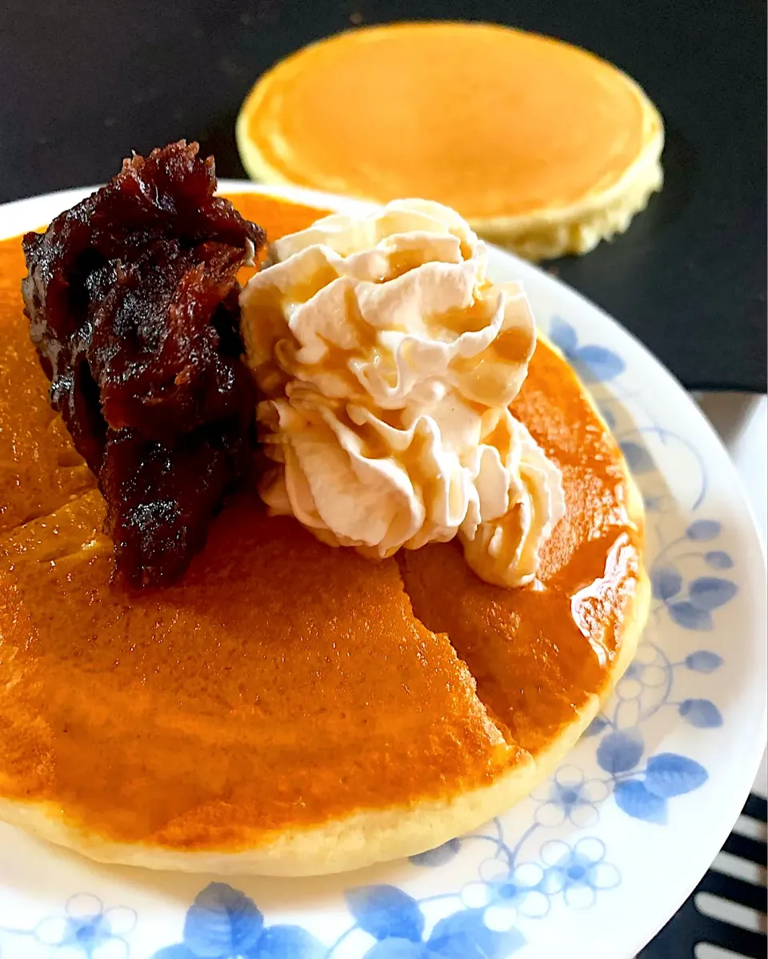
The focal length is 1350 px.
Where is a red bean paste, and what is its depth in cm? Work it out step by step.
Pixel: (148, 351)
Edge pixels: (136, 155), (163, 581)
Size in the image = √((163 - 136)² + (581 - 155)²) = 427 px
Physical size ≈ 7.3 cm
Distance = focal length × physical size / size in the image = 1350 × 7.3 / 427 = 23.1 cm
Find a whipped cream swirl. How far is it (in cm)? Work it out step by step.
Pixel: (399, 389)
Edge pixels: (322, 220), (486, 579)
Size in the image = √((486 - 322)² + (579 - 220)²) = 395 px
Physical size ≈ 7.0 cm
Distance = focal length × physical size / size in the image = 1350 × 7.0 / 395 = 23.9 cm
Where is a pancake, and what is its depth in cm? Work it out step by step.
Pixel: (462, 129)
Edge pixels: (249, 97), (657, 158)
Size in the image = √((657 - 249)² + (158 - 97)²) = 413 px
Physical size ≈ 12.4 cm
Distance = focal length × physical size / size in the image = 1350 × 12.4 / 413 = 40.5 cm
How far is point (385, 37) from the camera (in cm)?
44.5
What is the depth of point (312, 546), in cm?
24.5
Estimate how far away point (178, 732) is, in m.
0.23
